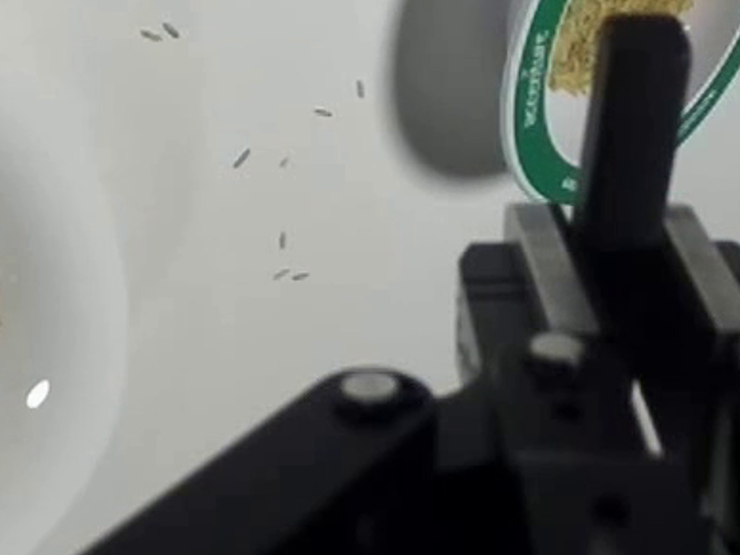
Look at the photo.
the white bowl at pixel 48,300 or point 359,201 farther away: point 359,201
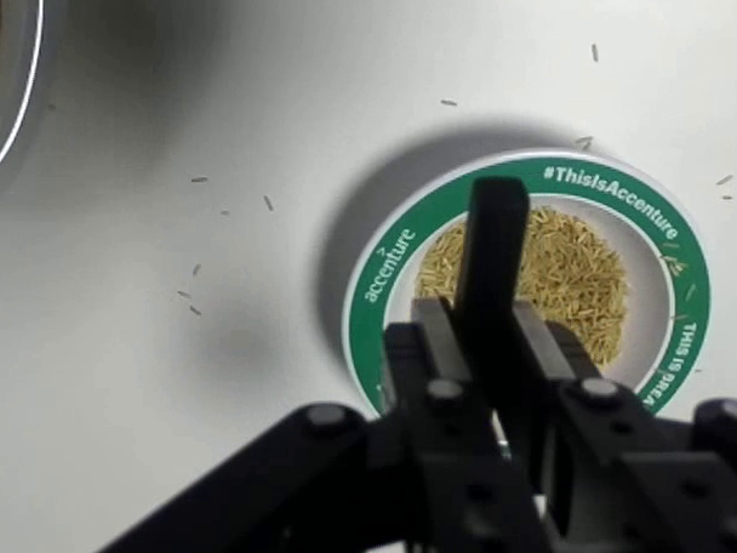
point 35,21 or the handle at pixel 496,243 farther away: point 35,21
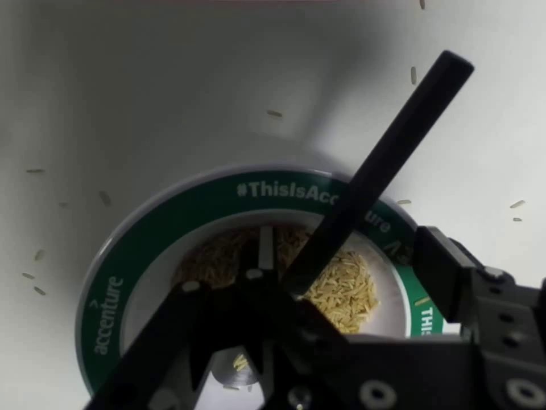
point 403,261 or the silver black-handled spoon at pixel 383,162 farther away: point 403,261
